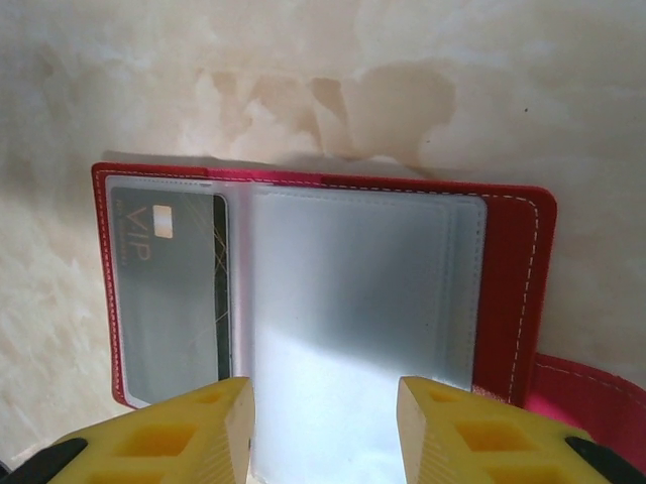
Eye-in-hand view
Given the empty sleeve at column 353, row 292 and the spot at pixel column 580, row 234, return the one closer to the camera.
spot at pixel column 580, row 234

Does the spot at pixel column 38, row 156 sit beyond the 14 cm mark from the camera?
yes

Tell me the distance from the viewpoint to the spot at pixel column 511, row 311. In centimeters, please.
9.7

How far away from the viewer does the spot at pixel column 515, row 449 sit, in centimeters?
6.6

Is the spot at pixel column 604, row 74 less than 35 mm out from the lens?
no

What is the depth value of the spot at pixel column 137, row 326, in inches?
6.4

